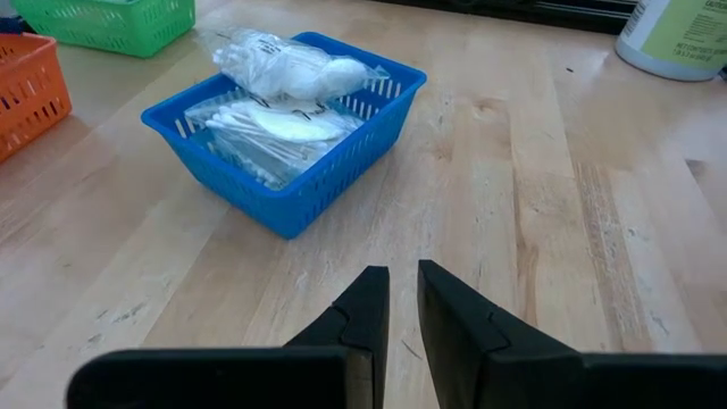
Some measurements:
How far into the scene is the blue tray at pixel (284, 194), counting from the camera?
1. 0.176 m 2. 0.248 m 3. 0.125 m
1
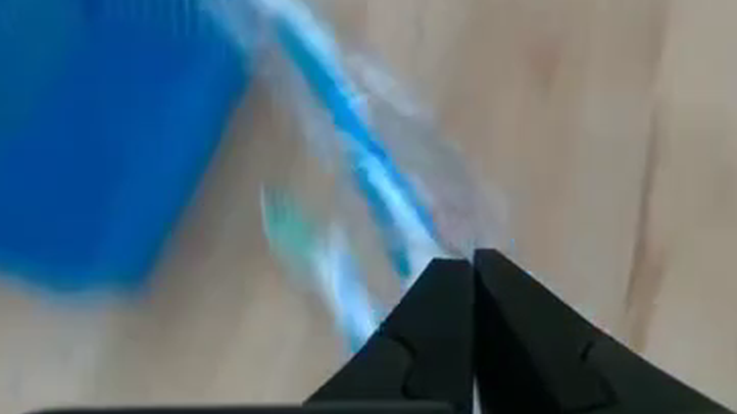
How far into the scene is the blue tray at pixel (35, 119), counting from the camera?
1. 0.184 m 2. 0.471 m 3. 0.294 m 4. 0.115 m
3
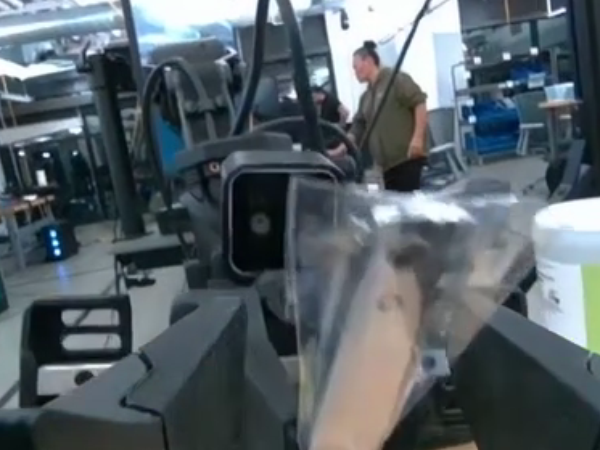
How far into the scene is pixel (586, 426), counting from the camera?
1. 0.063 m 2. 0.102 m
1
